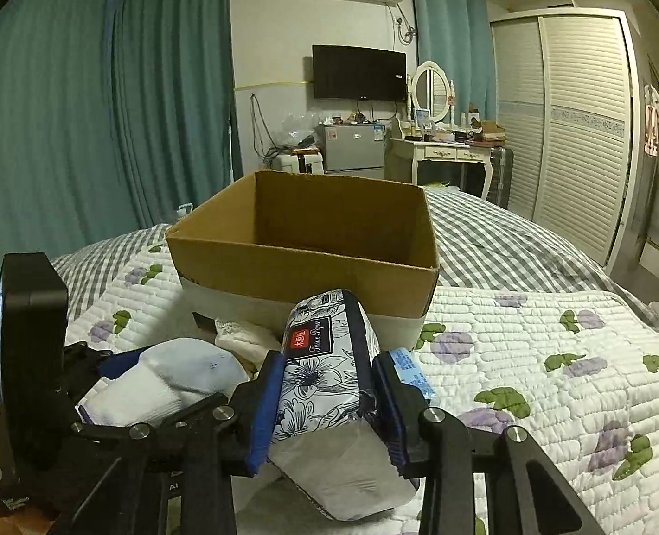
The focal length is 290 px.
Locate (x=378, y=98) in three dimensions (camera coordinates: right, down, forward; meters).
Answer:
(0.360, -1.244, 1.825)

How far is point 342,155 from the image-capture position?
1.66 m

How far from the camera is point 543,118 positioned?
154.0cm

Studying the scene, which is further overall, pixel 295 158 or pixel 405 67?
pixel 405 67

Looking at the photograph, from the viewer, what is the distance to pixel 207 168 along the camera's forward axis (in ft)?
6.09

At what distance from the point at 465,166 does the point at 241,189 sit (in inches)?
90.12

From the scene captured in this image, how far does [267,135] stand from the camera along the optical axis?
1.82 metres

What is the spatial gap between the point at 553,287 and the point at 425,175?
1939 mm

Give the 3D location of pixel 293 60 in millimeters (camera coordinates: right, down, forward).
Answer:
(-246, -1457, 1612)

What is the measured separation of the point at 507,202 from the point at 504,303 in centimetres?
227.2

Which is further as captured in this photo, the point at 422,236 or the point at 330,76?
the point at 330,76

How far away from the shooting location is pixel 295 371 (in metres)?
0.11

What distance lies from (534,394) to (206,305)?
0.918 ft

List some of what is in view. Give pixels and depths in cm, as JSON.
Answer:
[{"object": "flower-printed tissue pack", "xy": [329, 382], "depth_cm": 9.5}, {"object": "sock", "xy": [176, 382], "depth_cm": 14.8}, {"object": "blue-labelled packet", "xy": [410, 368], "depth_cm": 9.9}]

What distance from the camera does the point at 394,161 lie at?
192.6 centimetres

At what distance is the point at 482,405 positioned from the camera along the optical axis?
17.1cm

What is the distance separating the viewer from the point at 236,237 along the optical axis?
319 mm

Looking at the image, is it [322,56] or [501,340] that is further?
[322,56]
